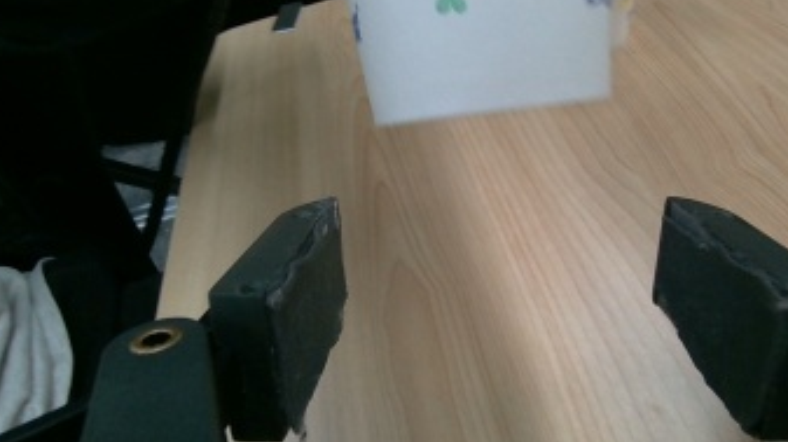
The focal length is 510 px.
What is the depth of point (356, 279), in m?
0.25
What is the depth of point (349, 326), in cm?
23.2
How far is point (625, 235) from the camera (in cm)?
23.9
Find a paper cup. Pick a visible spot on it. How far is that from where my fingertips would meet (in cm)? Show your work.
Where the fingertips would meet: at (499, 235), depth ≈ 11.2 cm
Paper cup: at (480, 1), depth ≈ 9.0 cm
Ahead = object depth − fingertip depth = 9.0 − 11.2 = -2.2 cm
Right of the fingertips ≈ -0.5 cm
Down from the fingertips ≈ -4.3 cm
Distance = √(ahead² + right² + down²) = √((-2.2)² + (-0.5)² + (-4.3)²) = 4.9 cm
